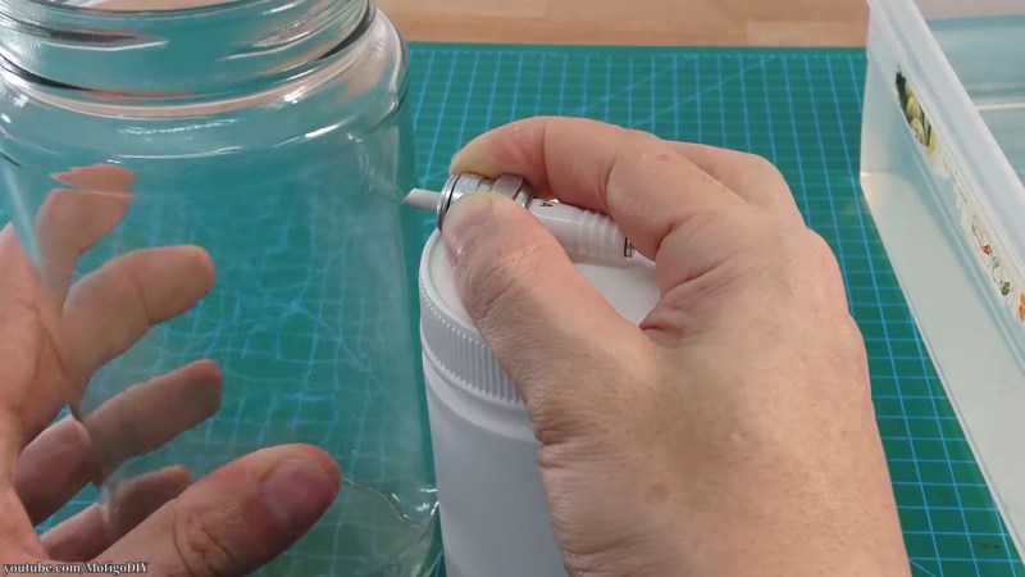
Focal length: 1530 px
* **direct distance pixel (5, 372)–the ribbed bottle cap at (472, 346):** 16.8 centimetres.
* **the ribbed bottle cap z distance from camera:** 37.5 centimetres.
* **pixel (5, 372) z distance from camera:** 46.2 centimetres.
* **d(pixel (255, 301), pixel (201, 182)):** 5.3 centimetres.
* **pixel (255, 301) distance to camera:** 45.5 centimetres.
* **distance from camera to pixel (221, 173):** 41.2 centimetres.
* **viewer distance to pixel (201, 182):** 41.4 centimetres.
